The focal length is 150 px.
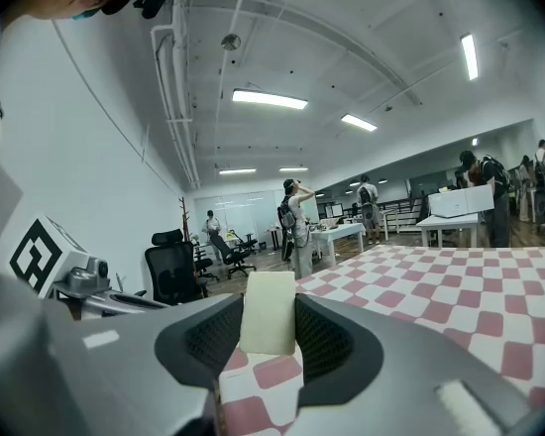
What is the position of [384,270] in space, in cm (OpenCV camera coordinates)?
(45.8, 20.8, 50.8)

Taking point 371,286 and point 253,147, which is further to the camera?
point 253,147

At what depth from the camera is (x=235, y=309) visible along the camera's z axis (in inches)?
3.27

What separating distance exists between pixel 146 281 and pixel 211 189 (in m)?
4.302

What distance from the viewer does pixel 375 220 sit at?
3277mm

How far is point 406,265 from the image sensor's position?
1.583 ft

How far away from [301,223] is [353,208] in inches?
126.34

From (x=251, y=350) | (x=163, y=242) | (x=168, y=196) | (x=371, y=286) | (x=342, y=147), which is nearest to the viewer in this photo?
(x=251, y=350)

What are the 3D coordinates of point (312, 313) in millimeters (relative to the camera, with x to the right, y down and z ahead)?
(22, 51, 71)

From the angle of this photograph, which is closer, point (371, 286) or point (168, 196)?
point (371, 286)

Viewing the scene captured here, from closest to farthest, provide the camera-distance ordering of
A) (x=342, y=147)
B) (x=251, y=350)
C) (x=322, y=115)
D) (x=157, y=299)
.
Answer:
(x=251, y=350) → (x=157, y=299) → (x=322, y=115) → (x=342, y=147)

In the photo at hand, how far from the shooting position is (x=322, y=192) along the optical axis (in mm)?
5930

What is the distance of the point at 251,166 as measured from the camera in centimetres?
544.9

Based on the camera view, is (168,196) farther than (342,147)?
No

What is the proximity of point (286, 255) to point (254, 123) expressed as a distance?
3397 millimetres

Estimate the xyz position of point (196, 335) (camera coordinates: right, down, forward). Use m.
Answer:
(-0.034, 0.053, 0.052)

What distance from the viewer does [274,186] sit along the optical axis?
18.855ft

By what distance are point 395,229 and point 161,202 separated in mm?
5830

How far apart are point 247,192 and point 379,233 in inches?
171.22

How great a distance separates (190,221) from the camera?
4.743 meters

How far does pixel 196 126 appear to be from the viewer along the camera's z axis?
3.154 m

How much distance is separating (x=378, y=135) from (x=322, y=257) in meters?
3.845

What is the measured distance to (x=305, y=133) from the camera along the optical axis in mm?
4349
